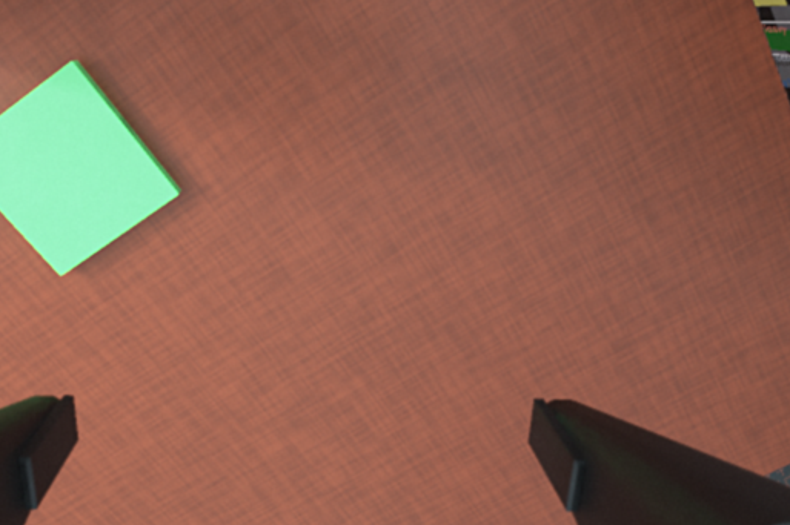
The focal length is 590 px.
Distance from the claw tips to pixel (x=526, y=390) is estimated at 0.309m.
In the tool frame, pixel (x=302, y=172) is offset from the fingertips by 0.004m left, 0.003m up and 0.225m forward.
Seen from the camera, the tile at (x=66, y=169) lies at a depth of 0.312m.
From the look of it, pixel (x=139, y=168) is 0.313m from the camera.
The horizontal and vertical correction to target the tile at (x=66, y=169) is 0.128m left and 0.007m up.
The horizontal and vertical correction to target pixel (x=139, y=168) is 0.090m left and 0.008m up.
